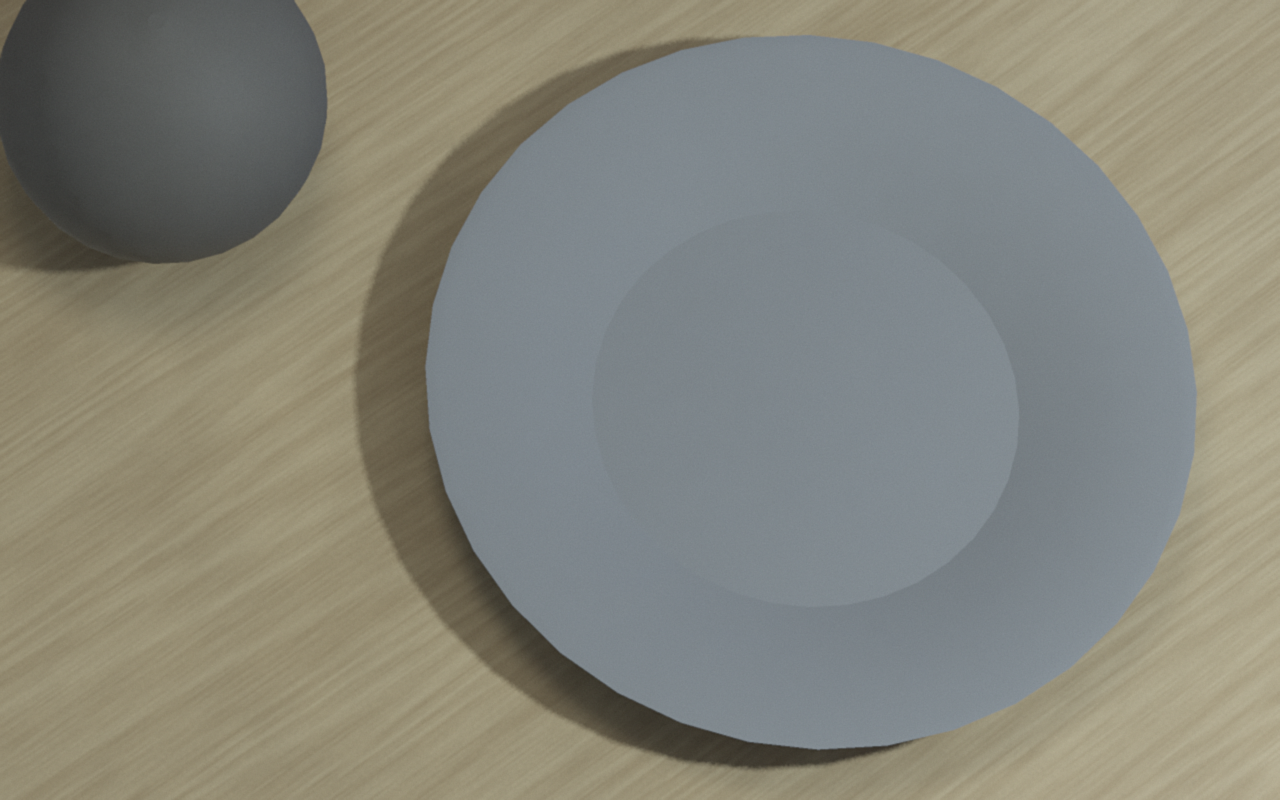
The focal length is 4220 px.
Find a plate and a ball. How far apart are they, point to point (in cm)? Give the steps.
Plate: pixel (811, 392), depth ≈ 87.0 cm
Ball: pixel (162, 119), depth ≈ 82.0 cm
Difference in the image plane ≈ 13.9 cm
Depth difference = 87.0 − 82.0 = 5.0 cm
Distance = √(difference in the image plane² + depth difference²) = √(13.9² + 5.0²) = 14.8 cm
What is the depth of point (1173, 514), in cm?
85.0
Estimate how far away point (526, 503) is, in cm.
84.6
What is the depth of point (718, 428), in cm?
86.5
